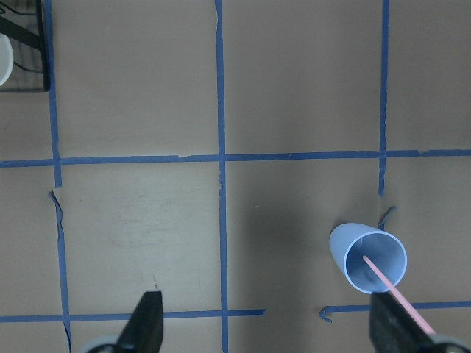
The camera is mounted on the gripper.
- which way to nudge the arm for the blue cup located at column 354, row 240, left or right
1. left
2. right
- 2
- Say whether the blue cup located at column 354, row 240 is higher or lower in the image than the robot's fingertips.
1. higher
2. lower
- 1
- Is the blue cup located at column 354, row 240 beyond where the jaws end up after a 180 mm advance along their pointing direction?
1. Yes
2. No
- 1
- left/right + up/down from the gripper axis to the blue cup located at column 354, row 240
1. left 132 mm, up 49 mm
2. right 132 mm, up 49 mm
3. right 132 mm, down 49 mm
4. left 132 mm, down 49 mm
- 3
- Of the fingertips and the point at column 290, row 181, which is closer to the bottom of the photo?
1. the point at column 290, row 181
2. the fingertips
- 2
